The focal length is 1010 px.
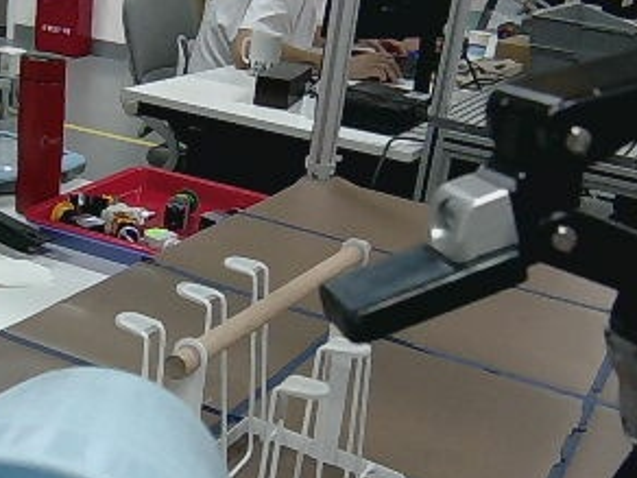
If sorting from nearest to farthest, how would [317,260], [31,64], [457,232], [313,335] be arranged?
[457,232]
[313,335]
[317,260]
[31,64]

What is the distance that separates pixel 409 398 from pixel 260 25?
1.93m

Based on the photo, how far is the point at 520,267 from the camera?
0.738 ft

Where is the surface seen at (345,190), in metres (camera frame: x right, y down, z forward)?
(0.037, -0.067, 1.448)

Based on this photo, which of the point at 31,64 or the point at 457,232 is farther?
the point at 31,64

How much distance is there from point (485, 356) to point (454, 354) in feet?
0.11

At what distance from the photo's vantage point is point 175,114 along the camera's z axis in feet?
7.22

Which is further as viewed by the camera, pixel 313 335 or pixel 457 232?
pixel 313 335

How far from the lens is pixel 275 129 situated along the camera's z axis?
2.05 metres

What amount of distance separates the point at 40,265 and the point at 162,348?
2.306 ft

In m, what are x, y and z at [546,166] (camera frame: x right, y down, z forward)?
(0.046, -0.014, 0.214)

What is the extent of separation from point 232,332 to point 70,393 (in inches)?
13.92

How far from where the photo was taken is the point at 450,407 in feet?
2.92

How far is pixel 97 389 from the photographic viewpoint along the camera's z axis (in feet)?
0.64

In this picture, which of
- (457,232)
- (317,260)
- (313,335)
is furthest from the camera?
(317,260)

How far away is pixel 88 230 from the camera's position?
1304 mm

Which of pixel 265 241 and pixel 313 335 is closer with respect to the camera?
pixel 313 335

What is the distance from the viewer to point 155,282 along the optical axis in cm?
104.7

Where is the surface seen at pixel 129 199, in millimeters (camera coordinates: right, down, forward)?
(-274, -58, 1457)

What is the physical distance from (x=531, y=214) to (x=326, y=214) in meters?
1.13

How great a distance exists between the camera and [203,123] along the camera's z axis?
2.18 m

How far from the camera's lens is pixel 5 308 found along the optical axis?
1.11 metres
